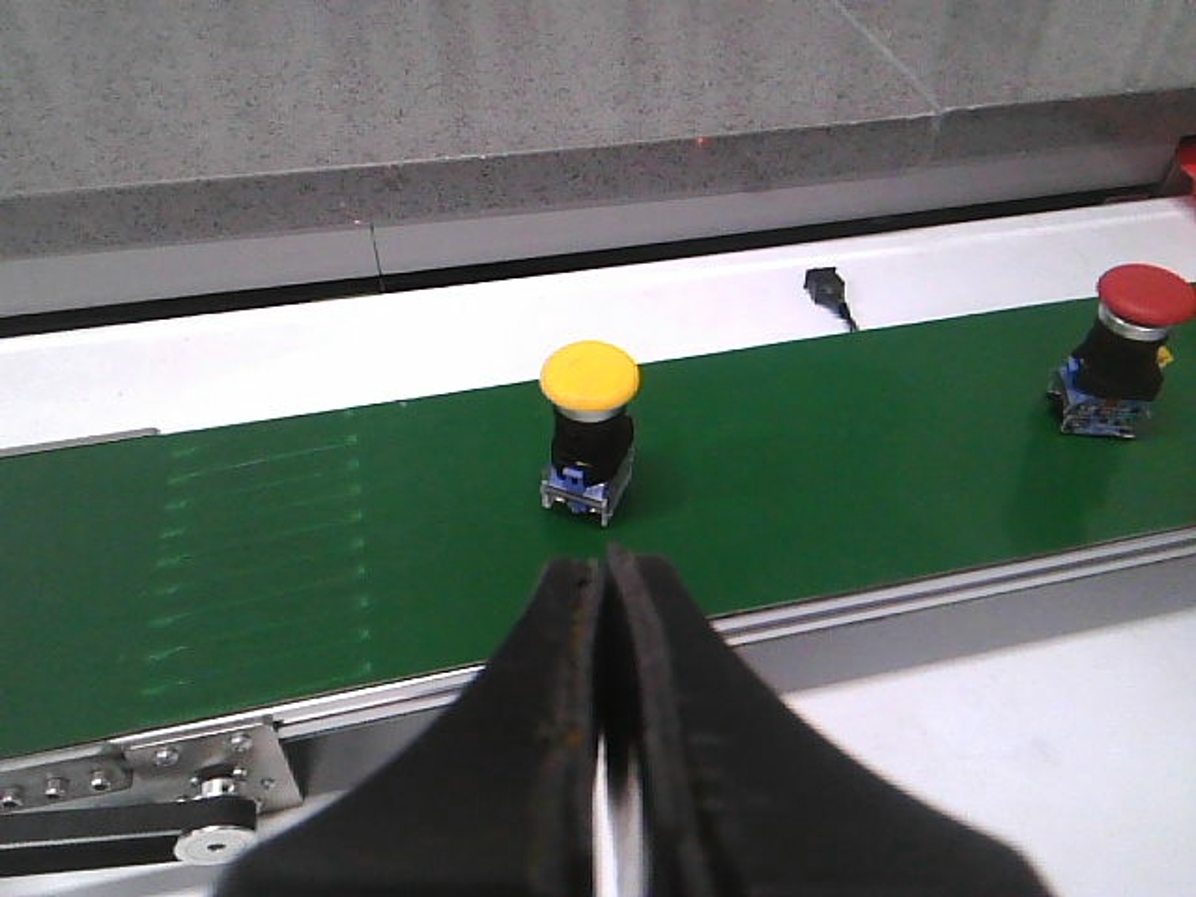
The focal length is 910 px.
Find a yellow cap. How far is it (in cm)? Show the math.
Pixel: (591, 374)
Edge pixels: (541, 375), (638, 375)
Apparent size = 638 - 541 = 97 px
True size ~ 3.6 cm
Distance = focal length * true size / apparent size = 910 * 3.6 / 97 = 33.8 cm
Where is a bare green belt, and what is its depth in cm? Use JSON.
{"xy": [230, 569], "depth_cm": 37.1}
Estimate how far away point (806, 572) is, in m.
0.37
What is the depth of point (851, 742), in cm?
39.3
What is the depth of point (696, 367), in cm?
45.6
